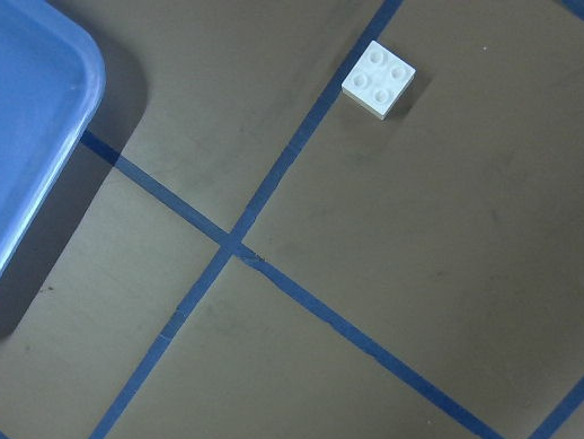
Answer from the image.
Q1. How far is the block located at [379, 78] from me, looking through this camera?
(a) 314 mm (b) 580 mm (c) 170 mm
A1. a

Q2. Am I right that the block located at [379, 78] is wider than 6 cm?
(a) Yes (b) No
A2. b

